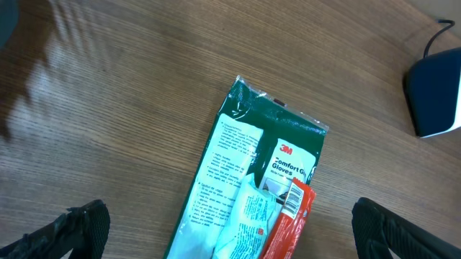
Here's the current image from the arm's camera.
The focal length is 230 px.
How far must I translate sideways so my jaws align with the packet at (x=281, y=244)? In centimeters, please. Right: 5.1cm
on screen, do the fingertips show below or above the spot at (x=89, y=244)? Above
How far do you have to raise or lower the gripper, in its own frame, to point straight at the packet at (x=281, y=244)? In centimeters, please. Down: 13.6cm
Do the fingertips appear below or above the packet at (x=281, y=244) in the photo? Above
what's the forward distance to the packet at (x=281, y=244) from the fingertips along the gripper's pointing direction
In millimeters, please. 90mm
